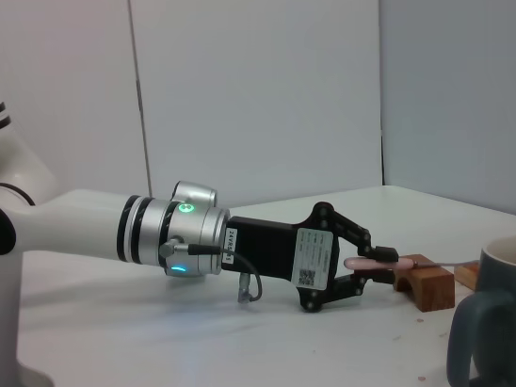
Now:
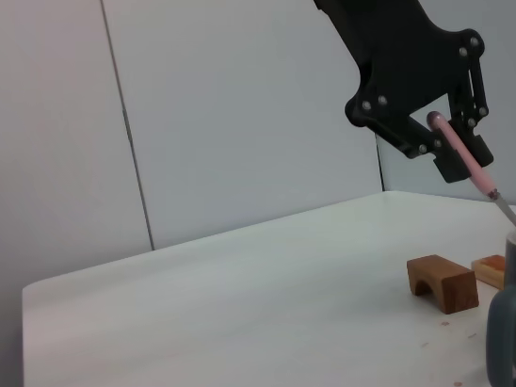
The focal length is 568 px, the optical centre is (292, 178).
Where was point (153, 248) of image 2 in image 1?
hidden
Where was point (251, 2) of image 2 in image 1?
out of view
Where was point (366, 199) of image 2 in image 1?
[366, 191]
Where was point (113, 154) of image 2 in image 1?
[123, 122]
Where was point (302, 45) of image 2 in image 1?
[319, 33]
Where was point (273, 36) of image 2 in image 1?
[291, 21]
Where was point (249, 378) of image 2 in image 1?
[229, 351]
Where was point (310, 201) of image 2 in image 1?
[310, 188]
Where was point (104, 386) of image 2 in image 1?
[94, 344]
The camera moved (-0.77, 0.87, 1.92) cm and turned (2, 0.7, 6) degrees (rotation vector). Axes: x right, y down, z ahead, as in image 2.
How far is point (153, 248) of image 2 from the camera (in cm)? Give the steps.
Same point in image 1: hidden, so can't triangulate
Depth by eye ≈ 84.2 cm
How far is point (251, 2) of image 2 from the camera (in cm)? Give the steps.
Same point in image 1: out of view, so can't triangulate
Depth by eye ≈ 86.8 cm
